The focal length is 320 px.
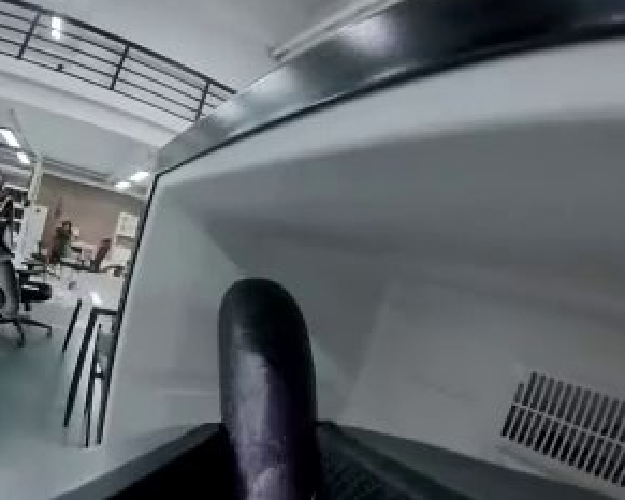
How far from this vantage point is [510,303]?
206mm

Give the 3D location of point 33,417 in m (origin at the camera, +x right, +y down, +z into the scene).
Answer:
(-1.488, 0.909, 1.245)

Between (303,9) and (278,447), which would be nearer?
(278,447)

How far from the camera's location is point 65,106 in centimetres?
302.4

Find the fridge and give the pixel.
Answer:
(589,297)

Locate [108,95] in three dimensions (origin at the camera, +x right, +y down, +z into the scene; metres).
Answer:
(-2.416, -1.920, 3.274)

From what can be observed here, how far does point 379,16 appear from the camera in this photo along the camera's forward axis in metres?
0.053

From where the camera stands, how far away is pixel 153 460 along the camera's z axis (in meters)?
0.067

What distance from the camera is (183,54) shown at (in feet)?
12.613

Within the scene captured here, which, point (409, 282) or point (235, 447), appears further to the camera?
point (409, 282)

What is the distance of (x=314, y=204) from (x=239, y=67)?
5242 millimetres

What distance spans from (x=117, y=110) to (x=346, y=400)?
4.363 m

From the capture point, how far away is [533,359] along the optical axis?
187mm

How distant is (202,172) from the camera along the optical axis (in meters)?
0.112

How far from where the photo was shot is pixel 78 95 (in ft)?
10.007

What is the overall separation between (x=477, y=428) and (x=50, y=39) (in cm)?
489.3

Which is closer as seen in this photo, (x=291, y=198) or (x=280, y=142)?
(x=280, y=142)

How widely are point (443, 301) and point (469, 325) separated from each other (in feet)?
0.090

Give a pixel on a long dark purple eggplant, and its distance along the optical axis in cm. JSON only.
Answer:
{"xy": [269, 380], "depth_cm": 9.8}
